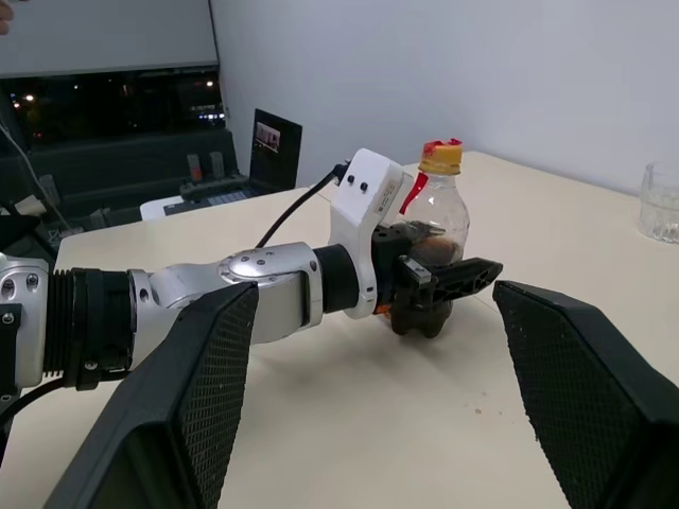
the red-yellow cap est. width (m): 0.029
